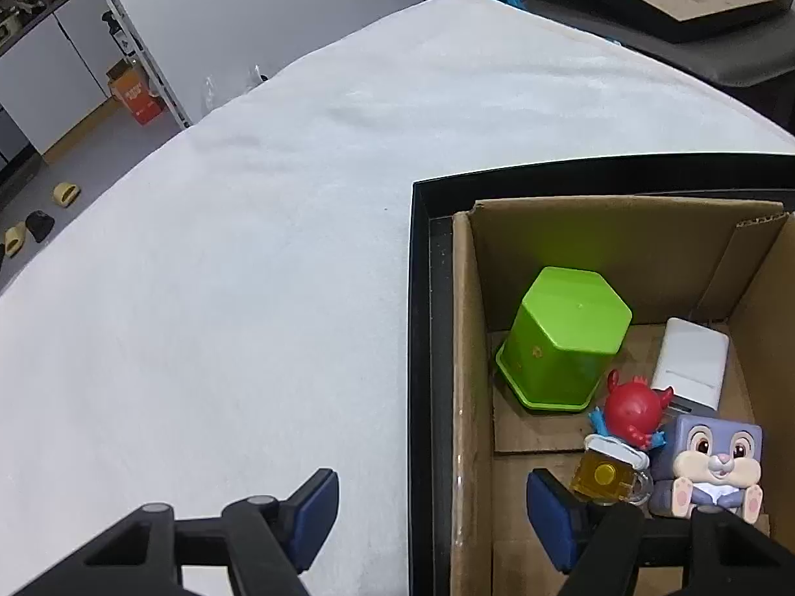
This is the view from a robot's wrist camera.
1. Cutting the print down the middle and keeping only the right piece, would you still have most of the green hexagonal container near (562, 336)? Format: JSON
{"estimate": "yes"}
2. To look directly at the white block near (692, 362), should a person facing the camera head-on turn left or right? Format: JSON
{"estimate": "left"}
